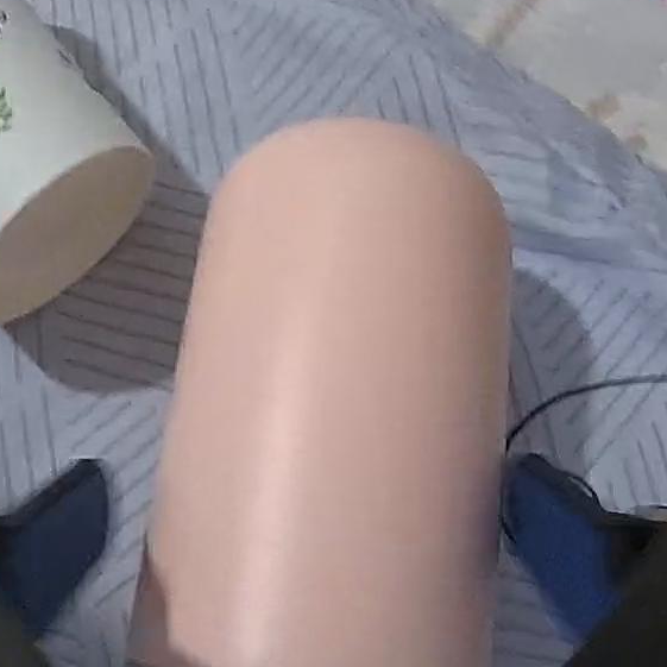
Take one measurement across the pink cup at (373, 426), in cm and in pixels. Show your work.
True size: about 5.1 cm
Edges: (168, 411), (504, 437)
Size in the image = sqrt((504 - 168)^2 + (437 - 411)^2) = 337 px
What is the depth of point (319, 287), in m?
0.129
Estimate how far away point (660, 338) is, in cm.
19.5
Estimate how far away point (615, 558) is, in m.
0.094
